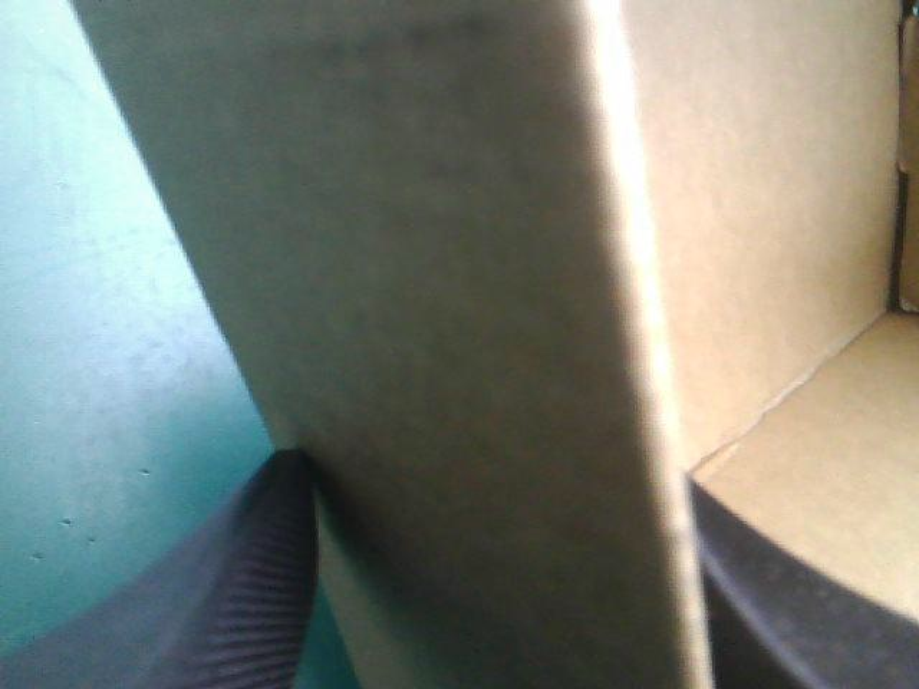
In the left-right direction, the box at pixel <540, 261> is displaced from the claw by 0.6 centimeters right.
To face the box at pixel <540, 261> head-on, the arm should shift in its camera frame up.
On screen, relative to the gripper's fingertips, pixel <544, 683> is lower.
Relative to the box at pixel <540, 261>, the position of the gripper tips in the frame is lower.
